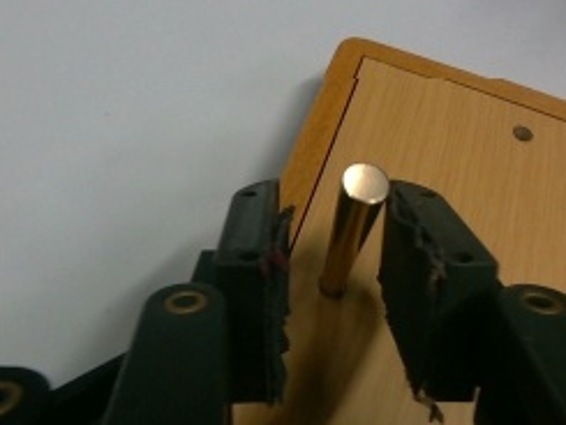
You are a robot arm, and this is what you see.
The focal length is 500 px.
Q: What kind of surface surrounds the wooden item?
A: It is a plain, pale grey or white surface.
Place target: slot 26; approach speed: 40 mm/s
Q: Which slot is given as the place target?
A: The place target is slot 26.
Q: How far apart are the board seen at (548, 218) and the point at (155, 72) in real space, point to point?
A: approximately 13 centimeters
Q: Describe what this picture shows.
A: A black two-fingered gripper is positioned around a shiny upright metal peg on a light wooden board with an orange-brown edge.
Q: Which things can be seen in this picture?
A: Black gripper fingers, a shiny metal peg, a wooden board
